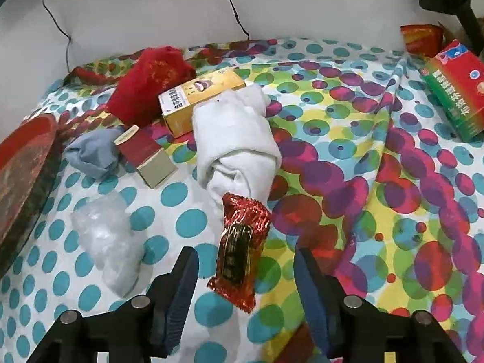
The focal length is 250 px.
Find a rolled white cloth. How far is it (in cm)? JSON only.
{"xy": [236, 140], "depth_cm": 15.2}
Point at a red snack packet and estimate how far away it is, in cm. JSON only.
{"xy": [240, 251], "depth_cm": 12.8}
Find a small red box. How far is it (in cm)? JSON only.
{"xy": [146, 155], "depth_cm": 19.5}
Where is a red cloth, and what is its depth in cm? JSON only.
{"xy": [148, 84], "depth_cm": 23.5}
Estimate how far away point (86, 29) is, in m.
0.35
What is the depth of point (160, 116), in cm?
27.4
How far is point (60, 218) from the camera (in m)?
0.21
